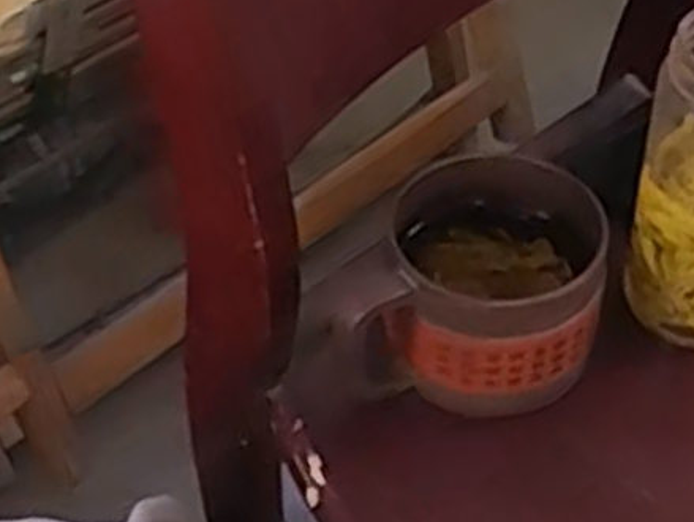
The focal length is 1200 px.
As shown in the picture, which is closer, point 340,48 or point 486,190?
point 340,48

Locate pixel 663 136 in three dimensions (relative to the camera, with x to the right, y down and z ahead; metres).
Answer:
(0.140, -0.055, 0.525)

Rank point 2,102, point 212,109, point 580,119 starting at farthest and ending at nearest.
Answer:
point 2,102 → point 580,119 → point 212,109

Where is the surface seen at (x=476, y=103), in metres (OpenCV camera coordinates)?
(0.118, -0.143, 1.084)

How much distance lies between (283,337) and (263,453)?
129 millimetres

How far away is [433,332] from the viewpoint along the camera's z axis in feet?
1.666

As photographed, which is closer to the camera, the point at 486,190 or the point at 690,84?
the point at 690,84

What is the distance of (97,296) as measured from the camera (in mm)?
1078

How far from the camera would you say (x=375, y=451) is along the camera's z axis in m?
0.558

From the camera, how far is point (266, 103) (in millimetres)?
490

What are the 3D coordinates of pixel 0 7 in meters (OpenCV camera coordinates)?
(-0.184, -0.135, 0.632)

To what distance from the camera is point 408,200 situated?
545mm

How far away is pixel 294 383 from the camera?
1.848ft

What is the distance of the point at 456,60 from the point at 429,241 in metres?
0.571

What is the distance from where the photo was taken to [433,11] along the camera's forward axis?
0.547 meters

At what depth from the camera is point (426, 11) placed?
21.27 inches

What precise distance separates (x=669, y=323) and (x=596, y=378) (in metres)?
0.045

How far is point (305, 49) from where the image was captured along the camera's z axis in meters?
0.494

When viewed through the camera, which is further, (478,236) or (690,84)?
(478,236)

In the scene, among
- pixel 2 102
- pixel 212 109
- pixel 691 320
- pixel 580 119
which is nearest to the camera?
pixel 212 109

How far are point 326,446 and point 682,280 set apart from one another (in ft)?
0.585

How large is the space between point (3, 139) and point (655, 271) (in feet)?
1.973

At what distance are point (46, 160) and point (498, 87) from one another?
0.406 metres
